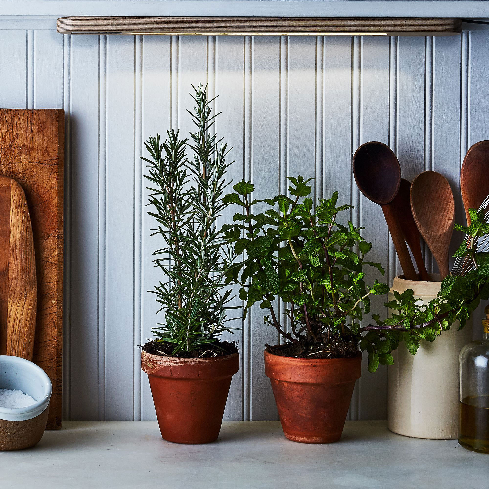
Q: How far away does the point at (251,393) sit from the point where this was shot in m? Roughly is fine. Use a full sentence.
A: The distance from the camera to the point at (251,393) is 0.96 m.
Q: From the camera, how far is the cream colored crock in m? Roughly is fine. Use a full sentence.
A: From the lens, the cream colored crock is about 0.88 m away.
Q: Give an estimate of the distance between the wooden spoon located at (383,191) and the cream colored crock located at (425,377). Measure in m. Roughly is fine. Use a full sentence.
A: The straight-line distance between the wooden spoon located at (383,191) and the cream colored crock located at (425,377) is 0.21 m.
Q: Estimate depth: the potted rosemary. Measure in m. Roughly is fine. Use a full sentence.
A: The distance from the camera to the potted rosemary is 0.85 m.
